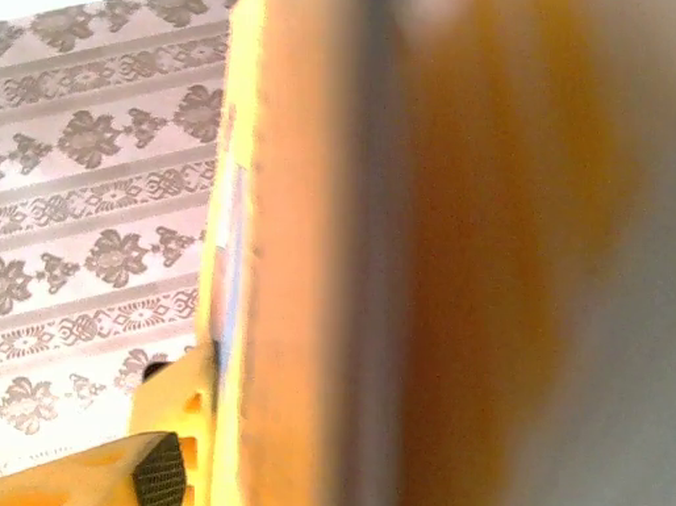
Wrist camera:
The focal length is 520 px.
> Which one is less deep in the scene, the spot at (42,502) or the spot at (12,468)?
The spot at (42,502).
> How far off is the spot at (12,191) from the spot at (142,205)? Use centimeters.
14.9 centimeters.
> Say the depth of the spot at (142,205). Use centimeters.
59.7 centimeters.
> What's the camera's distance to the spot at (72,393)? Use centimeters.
58.9 centimeters.
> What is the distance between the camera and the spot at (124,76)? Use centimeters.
60.0 centimeters.
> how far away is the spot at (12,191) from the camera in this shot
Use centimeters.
59.2 centimeters.
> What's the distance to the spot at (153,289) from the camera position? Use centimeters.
59.5 centimeters.
